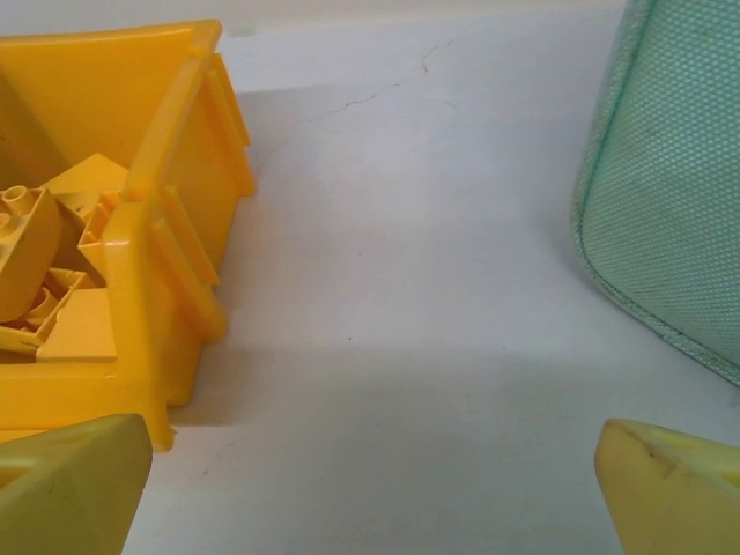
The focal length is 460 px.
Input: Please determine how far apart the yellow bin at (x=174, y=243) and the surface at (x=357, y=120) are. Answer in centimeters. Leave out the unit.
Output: 17.2
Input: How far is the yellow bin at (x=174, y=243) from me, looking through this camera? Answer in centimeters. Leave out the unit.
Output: 13.9
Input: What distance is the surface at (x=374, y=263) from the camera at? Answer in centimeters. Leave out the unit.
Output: 20.6
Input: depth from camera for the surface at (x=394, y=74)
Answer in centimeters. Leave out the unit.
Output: 31.0
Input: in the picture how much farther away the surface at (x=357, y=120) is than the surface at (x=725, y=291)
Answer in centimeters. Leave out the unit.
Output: 14.2
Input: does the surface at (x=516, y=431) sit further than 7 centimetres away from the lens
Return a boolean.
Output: True
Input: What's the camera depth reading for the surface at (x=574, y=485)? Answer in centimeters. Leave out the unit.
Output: 14.1
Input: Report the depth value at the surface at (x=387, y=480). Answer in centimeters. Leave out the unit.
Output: 14.8
